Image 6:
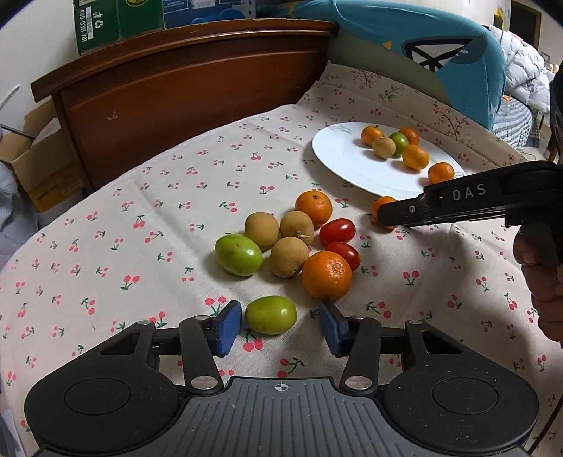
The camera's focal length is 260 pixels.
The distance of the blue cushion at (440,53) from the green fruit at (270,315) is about 40.4 centimeters.
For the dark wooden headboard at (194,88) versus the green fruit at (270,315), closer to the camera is the green fruit.
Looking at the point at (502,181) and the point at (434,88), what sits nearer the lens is the point at (502,181).
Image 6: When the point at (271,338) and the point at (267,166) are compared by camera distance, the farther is the point at (267,166).
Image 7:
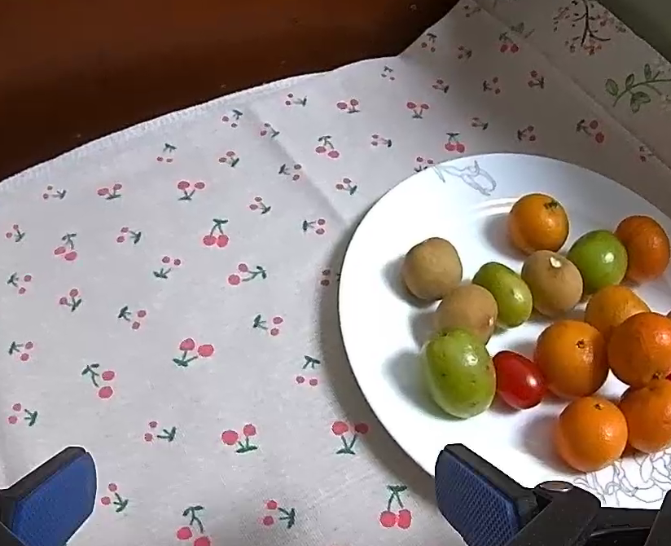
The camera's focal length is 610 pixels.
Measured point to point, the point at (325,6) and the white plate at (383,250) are 18.9 centimeters apart.
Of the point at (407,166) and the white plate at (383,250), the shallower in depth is the white plate at (383,250).
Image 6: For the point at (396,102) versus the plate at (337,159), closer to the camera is the plate at (337,159).
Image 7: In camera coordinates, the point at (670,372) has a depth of 23.4 centimeters.
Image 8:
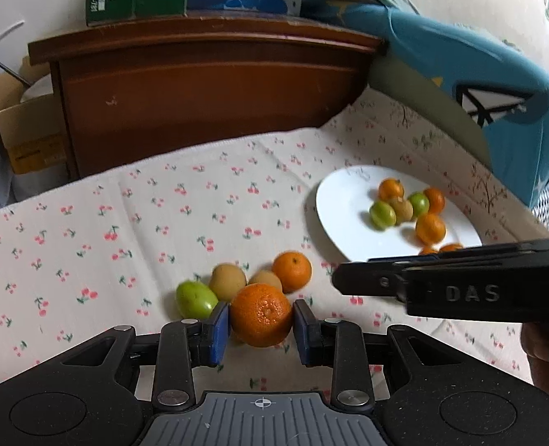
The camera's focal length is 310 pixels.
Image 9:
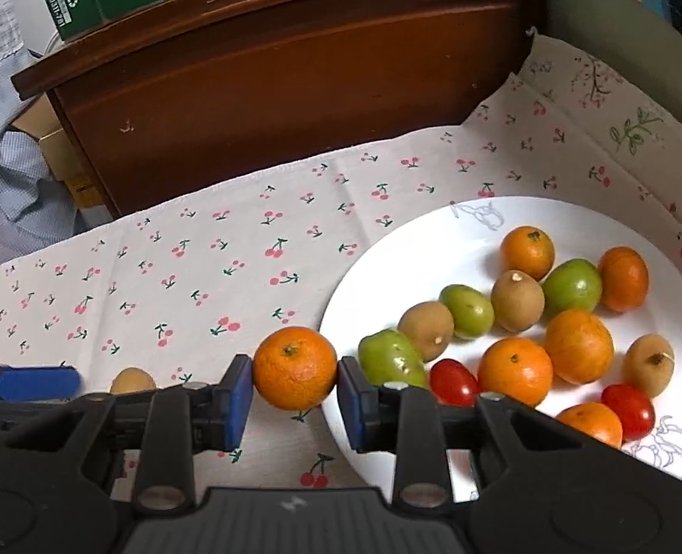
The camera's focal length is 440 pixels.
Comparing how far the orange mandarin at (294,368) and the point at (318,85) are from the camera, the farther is the point at (318,85).
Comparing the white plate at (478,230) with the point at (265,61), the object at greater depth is the point at (265,61).
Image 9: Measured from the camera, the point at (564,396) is 18.1 centimeters away.
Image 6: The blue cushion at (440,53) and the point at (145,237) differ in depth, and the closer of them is the point at (145,237).
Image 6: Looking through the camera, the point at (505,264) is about 19.3 centimeters away.
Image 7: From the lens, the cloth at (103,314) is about 27.0 centimeters away.
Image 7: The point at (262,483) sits 22.6 centimeters from the camera.
